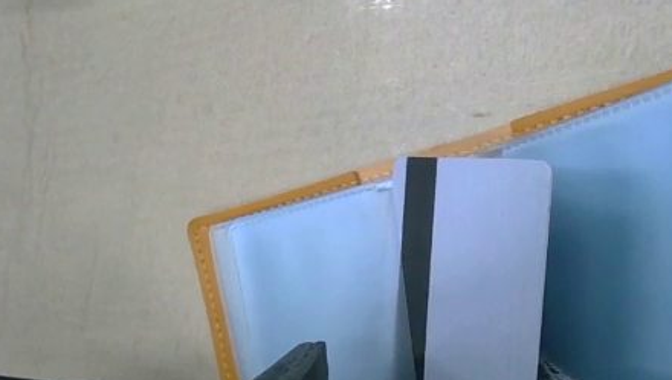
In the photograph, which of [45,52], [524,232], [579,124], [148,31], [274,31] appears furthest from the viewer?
[45,52]

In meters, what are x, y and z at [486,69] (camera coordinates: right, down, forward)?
(0.036, -0.028, 0.156)

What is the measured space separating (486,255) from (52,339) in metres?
0.192

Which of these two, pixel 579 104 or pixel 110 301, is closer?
pixel 579 104

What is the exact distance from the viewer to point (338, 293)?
0.155 meters

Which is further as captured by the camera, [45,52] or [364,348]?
[45,52]

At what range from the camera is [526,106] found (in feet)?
0.493

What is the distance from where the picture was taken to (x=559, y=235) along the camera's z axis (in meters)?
0.128

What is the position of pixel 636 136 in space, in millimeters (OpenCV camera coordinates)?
(57, -10, 121)

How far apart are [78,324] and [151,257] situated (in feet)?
0.147

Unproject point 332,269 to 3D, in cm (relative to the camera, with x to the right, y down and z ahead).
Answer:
(-0.1, 1.9, 15.6)

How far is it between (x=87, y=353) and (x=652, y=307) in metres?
0.190

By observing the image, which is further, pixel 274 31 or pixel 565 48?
pixel 274 31

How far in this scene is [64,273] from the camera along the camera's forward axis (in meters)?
0.244

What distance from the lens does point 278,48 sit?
0.632ft

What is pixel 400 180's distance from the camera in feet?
0.375

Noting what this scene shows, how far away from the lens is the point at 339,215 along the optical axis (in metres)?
0.156

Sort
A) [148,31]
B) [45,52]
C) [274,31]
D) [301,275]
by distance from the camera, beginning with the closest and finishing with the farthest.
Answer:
[301,275] → [274,31] → [148,31] → [45,52]

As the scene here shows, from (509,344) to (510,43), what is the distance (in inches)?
2.99

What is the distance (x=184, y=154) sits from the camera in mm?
212

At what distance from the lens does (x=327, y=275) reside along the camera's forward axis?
0.516 feet

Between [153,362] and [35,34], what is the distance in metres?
0.126

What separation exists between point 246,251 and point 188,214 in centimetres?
4.3
